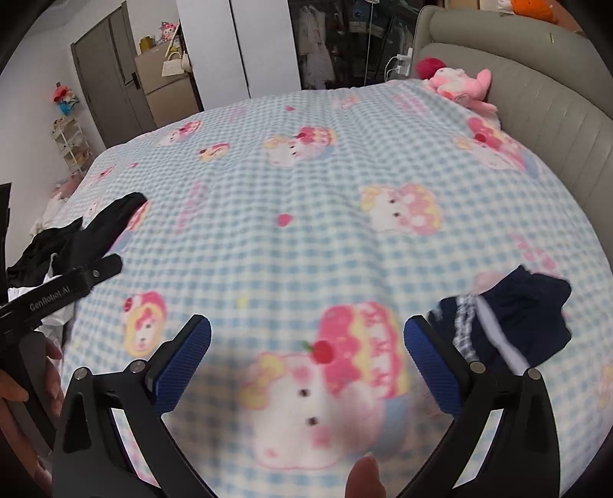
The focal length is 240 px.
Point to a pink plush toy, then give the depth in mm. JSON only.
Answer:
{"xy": [460, 86], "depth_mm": 422}

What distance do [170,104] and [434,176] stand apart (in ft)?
6.762

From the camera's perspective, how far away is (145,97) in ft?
4.437

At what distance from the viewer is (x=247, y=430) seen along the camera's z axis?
0.668ft

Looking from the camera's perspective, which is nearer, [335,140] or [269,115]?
[335,140]

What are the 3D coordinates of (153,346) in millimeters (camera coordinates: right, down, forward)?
(-227, 145, 277)

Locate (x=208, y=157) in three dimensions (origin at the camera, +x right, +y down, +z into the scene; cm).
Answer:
(-29.9, -28.9, 65.3)

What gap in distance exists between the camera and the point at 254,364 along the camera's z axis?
25.9 centimetres

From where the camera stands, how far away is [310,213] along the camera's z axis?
1.377ft

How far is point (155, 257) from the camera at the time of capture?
0.402m

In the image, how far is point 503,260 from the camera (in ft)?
0.836

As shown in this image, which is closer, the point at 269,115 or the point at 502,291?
the point at 502,291

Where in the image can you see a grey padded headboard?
(536, 115)

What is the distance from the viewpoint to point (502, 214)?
0.969 ft

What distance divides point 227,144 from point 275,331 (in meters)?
0.645

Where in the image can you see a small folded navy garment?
(517, 326)

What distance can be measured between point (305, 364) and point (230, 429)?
0.123m

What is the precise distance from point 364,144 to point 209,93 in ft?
5.190

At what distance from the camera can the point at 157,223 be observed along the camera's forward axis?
474 millimetres

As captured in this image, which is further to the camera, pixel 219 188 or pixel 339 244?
pixel 219 188

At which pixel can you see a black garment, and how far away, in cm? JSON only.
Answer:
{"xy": [104, 226], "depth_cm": 45.5}
